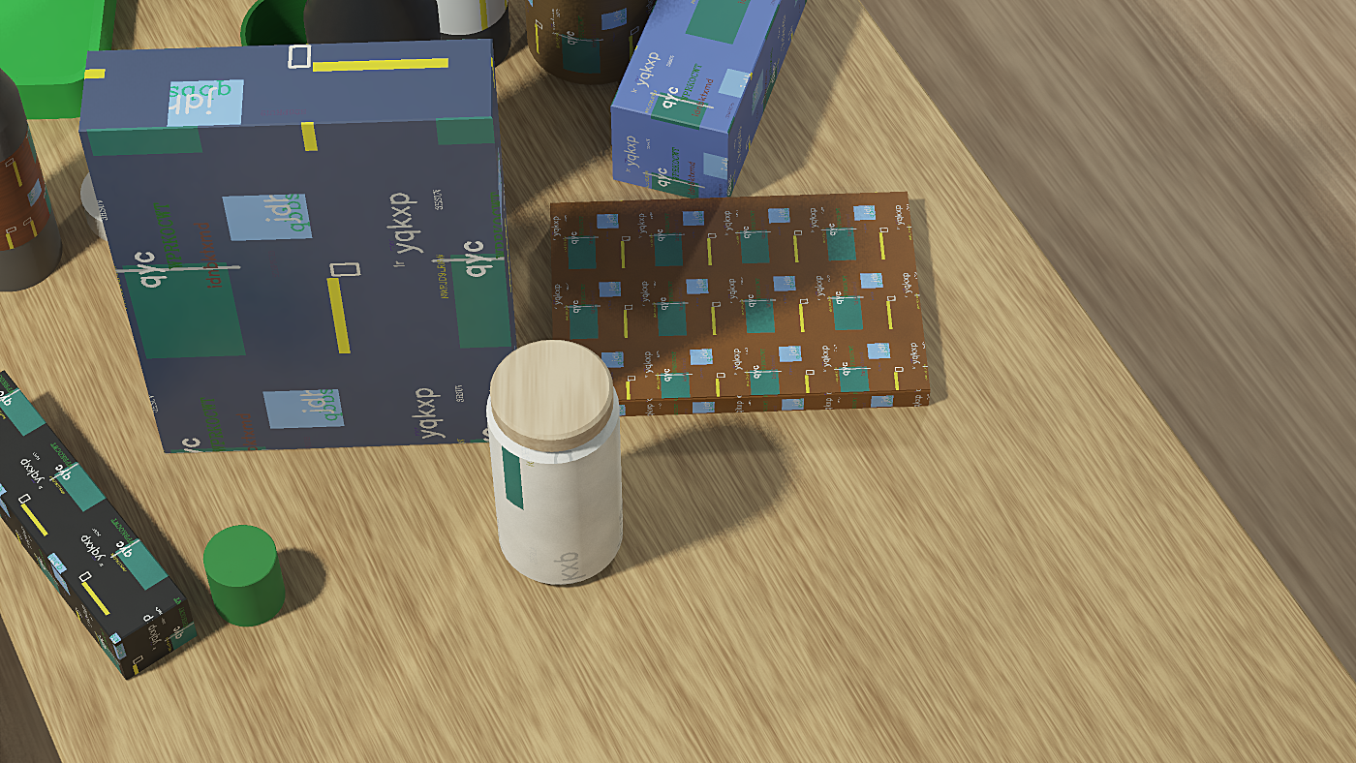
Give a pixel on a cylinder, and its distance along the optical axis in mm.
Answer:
[244, 575], 1537 mm

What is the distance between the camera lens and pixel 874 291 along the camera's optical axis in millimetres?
1685

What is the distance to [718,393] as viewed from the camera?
164.2cm

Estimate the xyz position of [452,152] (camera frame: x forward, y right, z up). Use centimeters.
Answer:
(142.7, -11.5, 11.6)

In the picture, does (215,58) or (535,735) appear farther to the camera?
(535,735)

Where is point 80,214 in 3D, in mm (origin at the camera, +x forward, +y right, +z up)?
(1741, -370, 104)

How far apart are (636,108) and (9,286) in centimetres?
39.5

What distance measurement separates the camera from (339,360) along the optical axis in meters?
1.568

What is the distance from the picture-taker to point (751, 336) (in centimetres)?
166.6

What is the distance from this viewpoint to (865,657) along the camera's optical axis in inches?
61.29

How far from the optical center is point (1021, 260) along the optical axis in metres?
1.719

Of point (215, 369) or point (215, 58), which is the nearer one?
point (215, 58)

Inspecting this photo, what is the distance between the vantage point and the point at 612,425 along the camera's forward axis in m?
1.491

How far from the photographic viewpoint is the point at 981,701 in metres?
1.541

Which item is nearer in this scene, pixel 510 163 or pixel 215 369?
pixel 215 369

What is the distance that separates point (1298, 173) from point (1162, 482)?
103.8 centimetres

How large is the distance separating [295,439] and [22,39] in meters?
0.380

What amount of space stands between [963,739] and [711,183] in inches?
15.71
